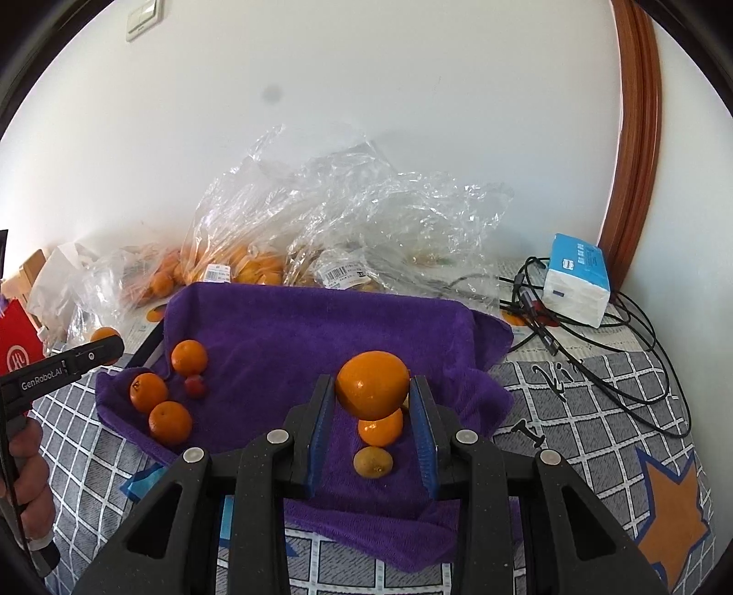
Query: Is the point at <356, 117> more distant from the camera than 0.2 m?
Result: yes
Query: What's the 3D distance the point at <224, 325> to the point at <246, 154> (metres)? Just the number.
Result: 0.25
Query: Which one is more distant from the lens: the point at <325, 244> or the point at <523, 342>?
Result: point at <325, 244>
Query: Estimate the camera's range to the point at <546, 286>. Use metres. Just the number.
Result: 0.30
